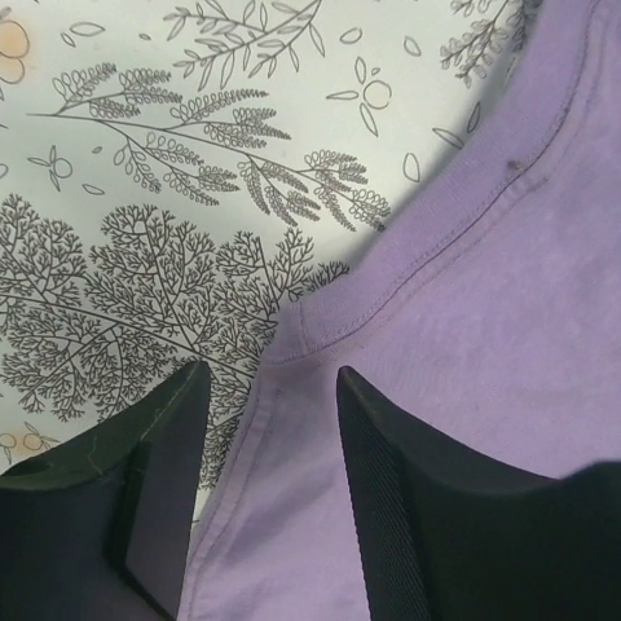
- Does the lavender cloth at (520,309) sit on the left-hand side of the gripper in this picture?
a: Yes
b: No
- b
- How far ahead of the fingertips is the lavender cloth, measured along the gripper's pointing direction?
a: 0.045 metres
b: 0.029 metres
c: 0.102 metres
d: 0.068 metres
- b
